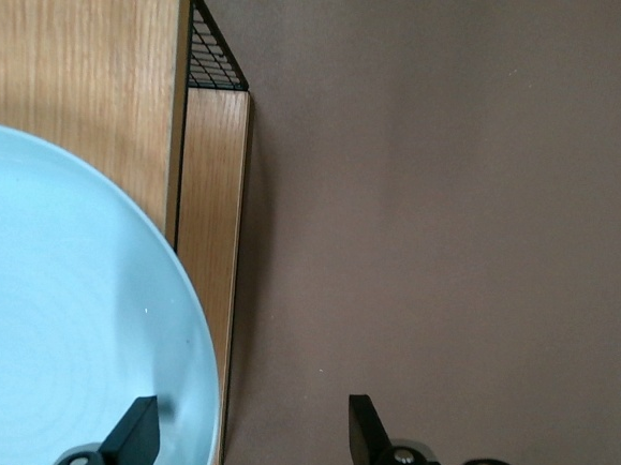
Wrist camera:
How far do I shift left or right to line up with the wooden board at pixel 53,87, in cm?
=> Left 6.9 cm.
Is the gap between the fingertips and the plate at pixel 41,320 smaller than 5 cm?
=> No.
